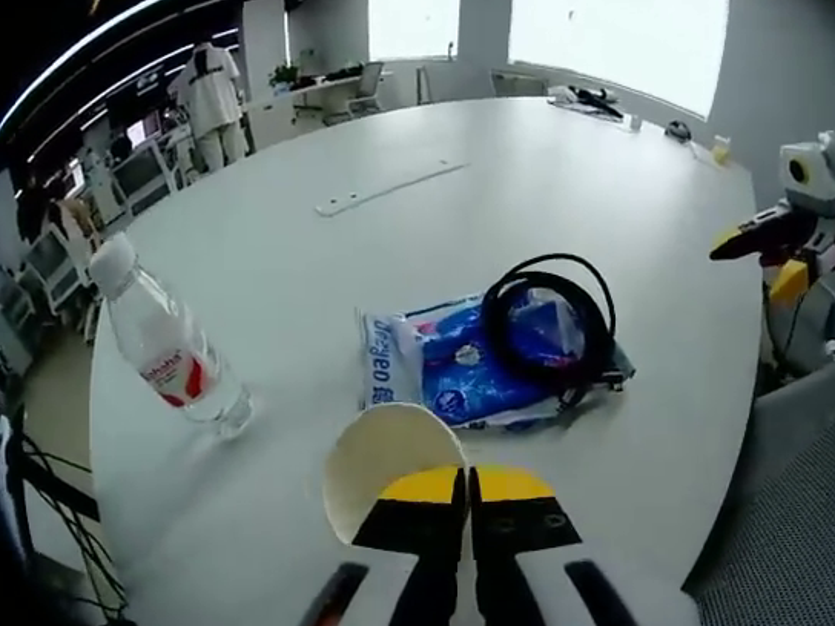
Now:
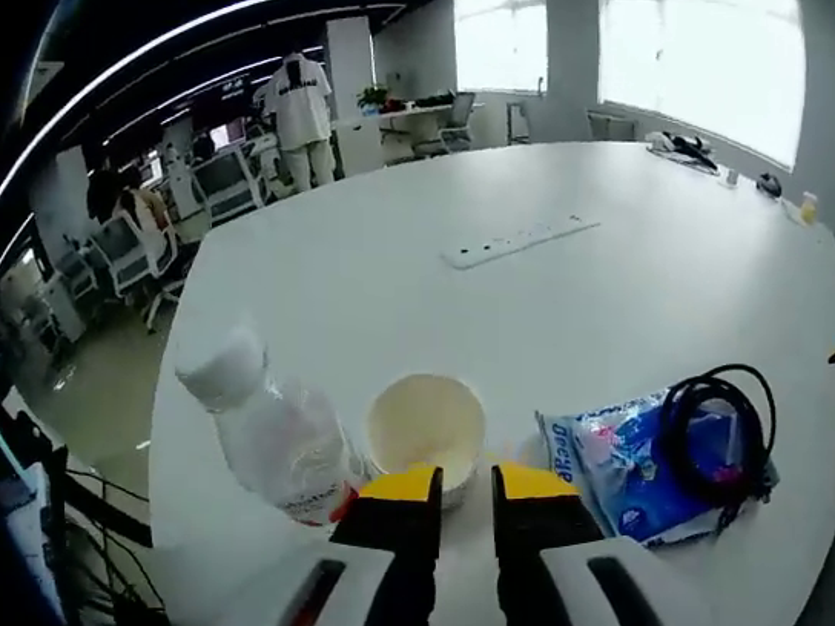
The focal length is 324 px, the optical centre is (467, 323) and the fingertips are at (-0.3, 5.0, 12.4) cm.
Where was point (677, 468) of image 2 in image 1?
[503, 355]
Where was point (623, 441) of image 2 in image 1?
[444, 330]
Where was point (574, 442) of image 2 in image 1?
[394, 334]
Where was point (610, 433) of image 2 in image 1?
[433, 325]
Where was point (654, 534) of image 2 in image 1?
[477, 417]
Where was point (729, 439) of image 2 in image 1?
[558, 325]
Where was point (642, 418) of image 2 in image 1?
[470, 311]
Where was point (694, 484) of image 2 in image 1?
[523, 370]
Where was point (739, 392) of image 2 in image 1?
[564, 279]
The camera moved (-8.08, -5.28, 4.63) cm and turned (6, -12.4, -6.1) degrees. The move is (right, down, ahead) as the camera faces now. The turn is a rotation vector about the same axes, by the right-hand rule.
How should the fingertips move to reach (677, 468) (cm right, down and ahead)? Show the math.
Match in image 1: (503, 355)
Lens distortion: too large to triangulate
Estimated depth ≈ 18.2 cm
Right of the camera ≈ 15.3 cm
Down from the camera ≈ 10.6 cm
From the fingertips = (right, down, depth) - fingertips = (15.3, 10.6, 18.2) - (-0.3, 5.0, 12.4) = (15.6, 5.6, 5.8) cm
Is that point where the fingertips would close? no
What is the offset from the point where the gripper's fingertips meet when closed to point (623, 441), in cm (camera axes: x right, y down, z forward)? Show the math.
Match in image 1: (444, 330)
Lens distortion: too large to triangulate
Estimated depth ≈ 20.9 cm
Right of the camera ≈ 11.6 cm
Down from the camera ≈ 8.7 cm
From the fingertips = (right, down, depth) - fingertips = (11.6, 8.7, 20.9) - (-0.3, 5.0, 12.4) = (11.9, 3.7, 8.5) cm
Is that point where the fingertips would close? no
